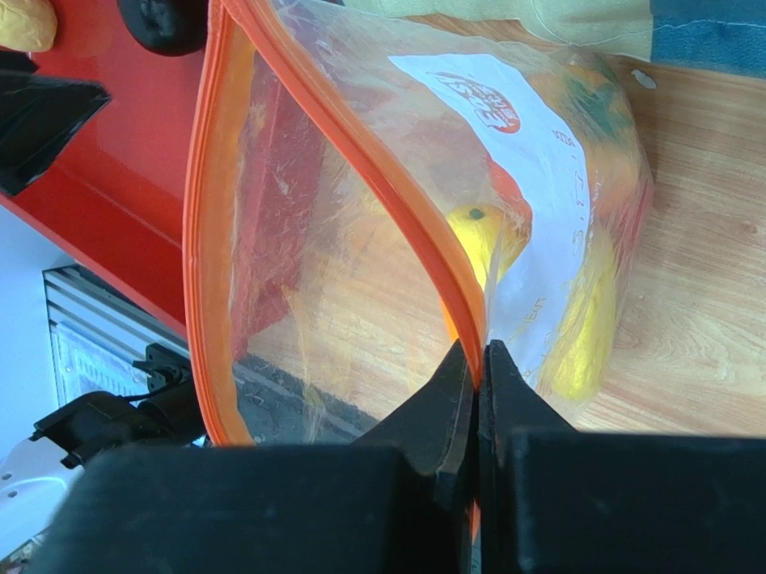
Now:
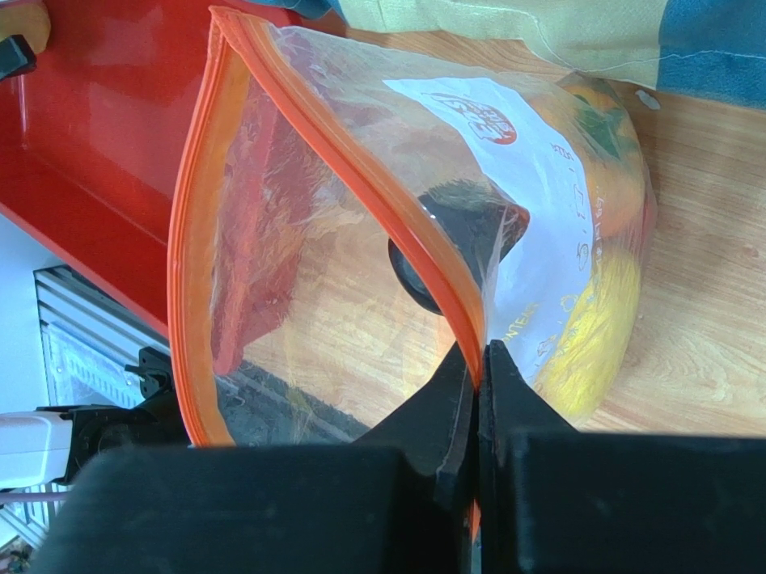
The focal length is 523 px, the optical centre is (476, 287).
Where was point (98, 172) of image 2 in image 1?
[105, 170]
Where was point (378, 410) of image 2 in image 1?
[384, 400]
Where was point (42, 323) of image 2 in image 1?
[51, 323]
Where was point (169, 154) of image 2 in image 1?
[174, 149]
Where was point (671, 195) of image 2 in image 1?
[668, 173]
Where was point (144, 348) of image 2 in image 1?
[150, 344]
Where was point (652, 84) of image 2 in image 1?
[646, 56]
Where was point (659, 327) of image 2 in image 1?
[660, 307]
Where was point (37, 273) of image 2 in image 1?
[46, 273]
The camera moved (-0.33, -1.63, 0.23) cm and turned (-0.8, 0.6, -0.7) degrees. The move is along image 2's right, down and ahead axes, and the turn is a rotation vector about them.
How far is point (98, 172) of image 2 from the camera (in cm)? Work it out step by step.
In image 1: (105, 170)
Lens distortion: small
With the camera's turn undone = (105, 170) rotated by (0.8, -0.6, 0.7) degrees = (97, 157)
Shift in y = 157 - 172 = -15 px
Pixels from centre = 157 - 287 = -130 px
Depth = (focal length * move down - pixels from centre * move ahead) / shift = (523 * (-1.63) - (-130) * 0.23) / (-15) = (-852.49 - (-29.9)) / (-15) = -822.59 / (-15) = 54.8 cm
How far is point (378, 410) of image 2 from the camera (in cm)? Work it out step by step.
In image 1: (384, 400)
Lens distortion: small
With the camera's turn undone = (384, 400) rotated by (0.8, -0.6, 0.7) degrees = (377, 391)
Shift in y = 391 - 410 = -19 px
Pixels from centre = 391 - 287 = 104 px
Depth = (focal length * move down - pixels from centre * move ahead) / shift = (523 * (-1.63) - 104 * 0.23) / (-19) = (-852.49 - 23.92) / (-19) = -876.41 / (-19) = 46.1 cm
